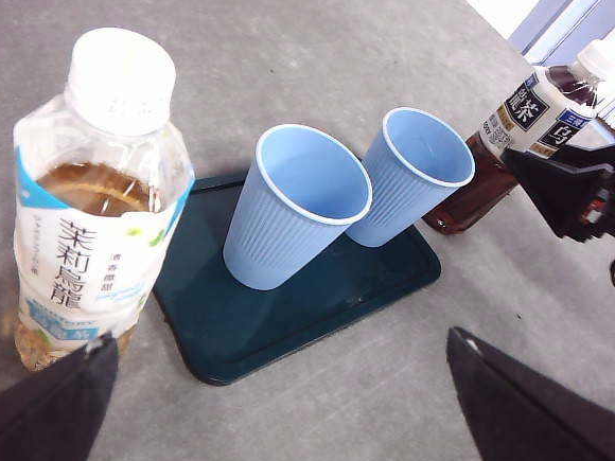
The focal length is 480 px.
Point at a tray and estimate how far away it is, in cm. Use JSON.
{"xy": [255, 334], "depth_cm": 34.6}
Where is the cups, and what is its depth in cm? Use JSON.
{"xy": [292, 207], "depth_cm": 28.3}
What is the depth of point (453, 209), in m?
0.483
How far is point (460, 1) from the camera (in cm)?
95.1
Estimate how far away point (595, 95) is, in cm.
36.3
